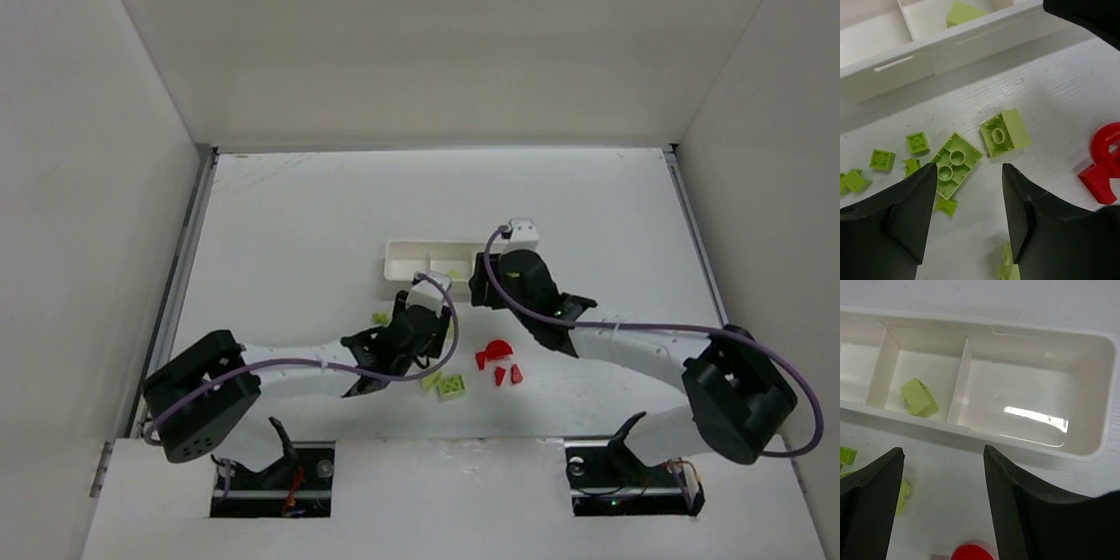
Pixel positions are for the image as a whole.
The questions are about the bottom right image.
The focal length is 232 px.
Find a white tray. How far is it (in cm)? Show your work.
Location: (1090, 402)
Edges: (938, 429), (960, 316)
Size in pixels = sqrt((960 - 938)^2 + (429 - 316)^2) = 115 px
Physical size ≈ 9.6 cm
Depth = focal length * physical size / size in pixels = 232 * 9.6 / 115 = 19.4 cm
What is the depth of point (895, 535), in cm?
24.1
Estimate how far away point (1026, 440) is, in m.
0.22
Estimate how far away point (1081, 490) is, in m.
0.21
